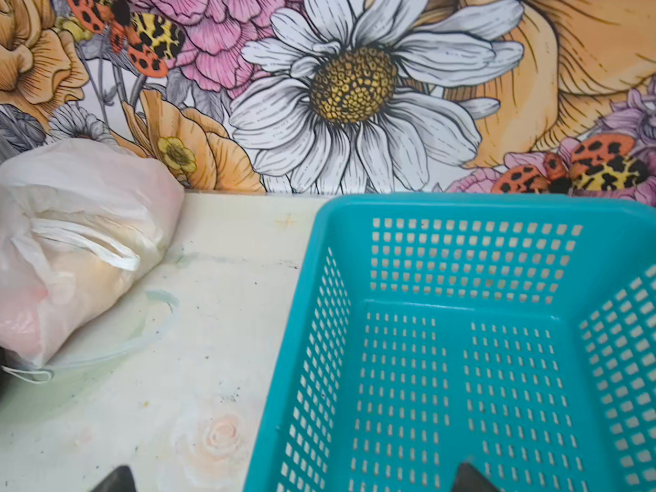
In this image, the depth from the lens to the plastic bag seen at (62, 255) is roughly 0.337 metres.
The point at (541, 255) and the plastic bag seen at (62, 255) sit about 0.459 metres from each other.
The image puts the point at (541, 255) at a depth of 0.329 metres.
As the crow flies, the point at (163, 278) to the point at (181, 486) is 0.238 metres.
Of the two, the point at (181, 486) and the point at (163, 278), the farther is the point at (163, 278).
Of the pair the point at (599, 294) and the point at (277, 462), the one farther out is the point at (599, 294).
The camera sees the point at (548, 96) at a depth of 0.412 metres.
